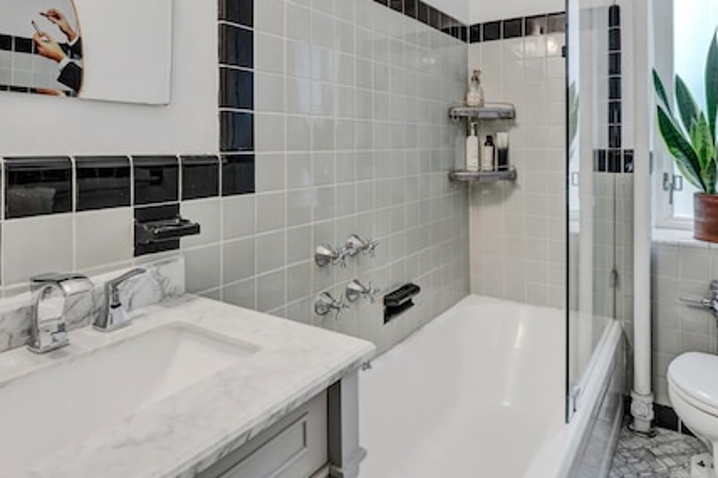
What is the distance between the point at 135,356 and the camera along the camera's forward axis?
1.00 meters

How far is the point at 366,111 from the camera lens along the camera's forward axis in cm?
175

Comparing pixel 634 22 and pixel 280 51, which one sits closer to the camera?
pixel 280 51

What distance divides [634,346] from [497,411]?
69cm

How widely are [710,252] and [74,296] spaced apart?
2303 millimetres

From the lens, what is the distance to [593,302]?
5.86ft

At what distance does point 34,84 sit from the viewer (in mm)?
954

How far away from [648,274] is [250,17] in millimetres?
1905

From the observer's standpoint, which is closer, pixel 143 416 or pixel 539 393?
pixel 143 416

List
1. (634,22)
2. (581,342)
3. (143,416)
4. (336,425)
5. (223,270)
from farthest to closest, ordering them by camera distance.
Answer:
(634,22), (581,342), (223,270), (336,425), (143,416)

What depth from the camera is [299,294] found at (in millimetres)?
1543

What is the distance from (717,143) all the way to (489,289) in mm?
1233

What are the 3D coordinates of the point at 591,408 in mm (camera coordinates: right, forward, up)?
(756, 1592, -544)

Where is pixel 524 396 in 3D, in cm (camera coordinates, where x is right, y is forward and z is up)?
(73, 217, -68)

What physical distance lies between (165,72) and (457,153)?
5.09ft

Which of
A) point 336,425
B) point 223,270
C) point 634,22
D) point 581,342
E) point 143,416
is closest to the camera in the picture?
point 143,416

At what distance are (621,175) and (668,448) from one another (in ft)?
3.89

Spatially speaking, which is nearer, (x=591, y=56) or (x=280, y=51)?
(x=280, y=51)

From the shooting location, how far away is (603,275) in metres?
1.91

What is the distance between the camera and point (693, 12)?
2.19 m

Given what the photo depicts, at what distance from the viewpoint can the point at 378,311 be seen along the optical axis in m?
1.90

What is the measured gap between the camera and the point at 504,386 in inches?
87.6

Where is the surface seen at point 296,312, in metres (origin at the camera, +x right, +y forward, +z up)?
(-0.18, 1.54, -0.22)
